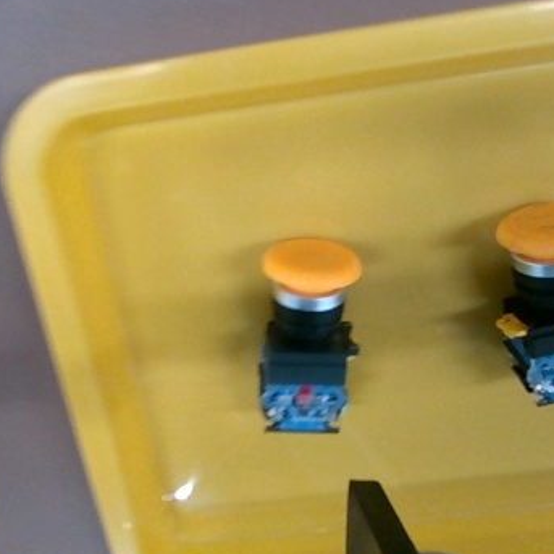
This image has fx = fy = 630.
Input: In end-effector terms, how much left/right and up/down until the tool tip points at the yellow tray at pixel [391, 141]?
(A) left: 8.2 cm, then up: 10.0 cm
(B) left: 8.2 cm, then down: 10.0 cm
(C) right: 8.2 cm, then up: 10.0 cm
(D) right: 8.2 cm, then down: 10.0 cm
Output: C
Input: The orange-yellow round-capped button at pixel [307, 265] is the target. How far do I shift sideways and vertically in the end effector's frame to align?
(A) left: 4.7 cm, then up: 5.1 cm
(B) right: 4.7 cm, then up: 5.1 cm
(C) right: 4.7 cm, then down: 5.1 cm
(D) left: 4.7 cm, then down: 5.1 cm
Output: B
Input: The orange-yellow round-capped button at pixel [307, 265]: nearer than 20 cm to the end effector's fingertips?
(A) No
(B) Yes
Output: B
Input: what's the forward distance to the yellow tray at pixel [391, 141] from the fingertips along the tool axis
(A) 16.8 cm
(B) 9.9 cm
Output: B
